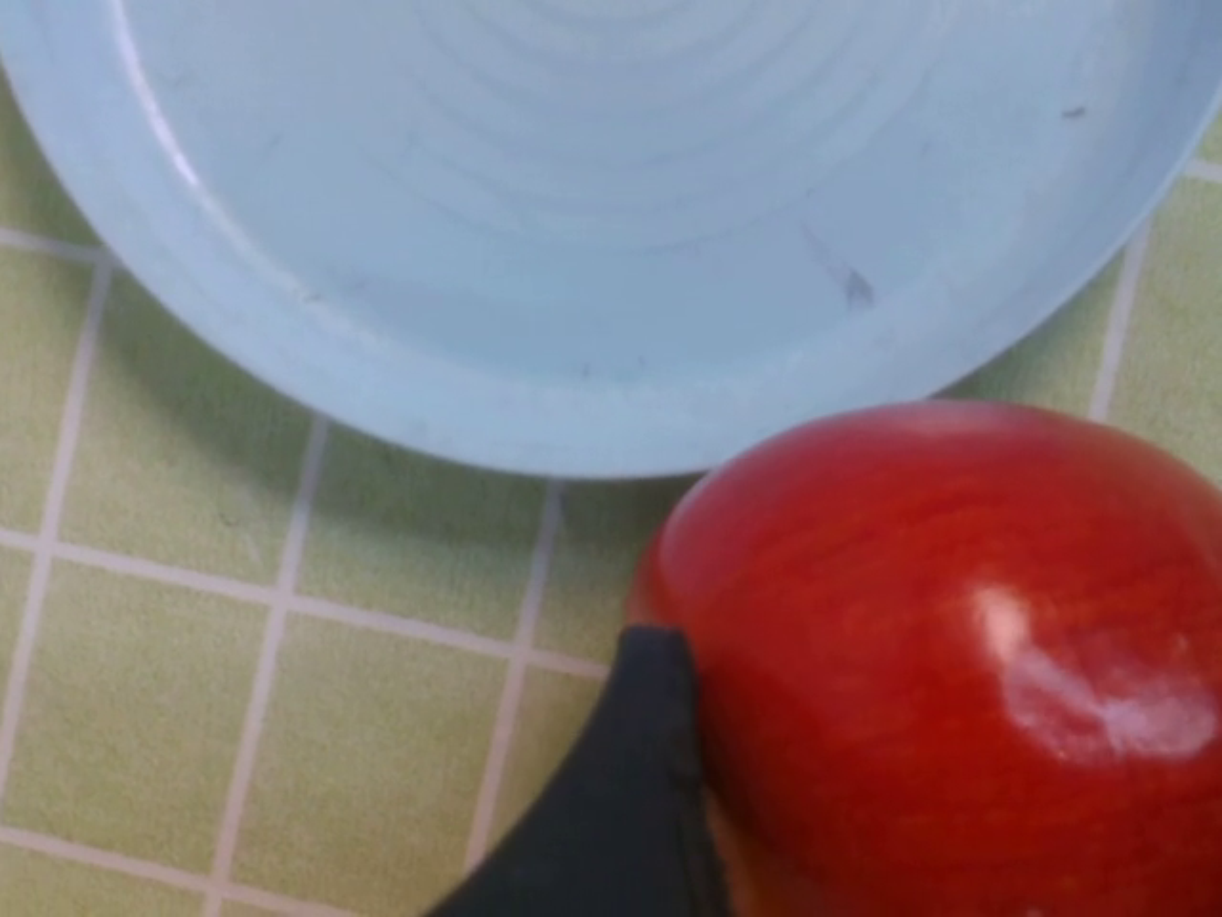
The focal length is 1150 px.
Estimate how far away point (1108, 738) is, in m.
0.10
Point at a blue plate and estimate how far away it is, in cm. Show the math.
Location: (631, 191)
Endpoints: (104, 239), (1125, 239)
Apparent size = 1125 − 104 = 1021 px
Physical size ≈ 14.9 cm
Distance from the camera = focal length × physical size ÷ apparent size = 1150 × 14.9 ÷ 1021 = 16.8 cm
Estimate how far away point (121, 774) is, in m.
0.19
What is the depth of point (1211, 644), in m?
0.10
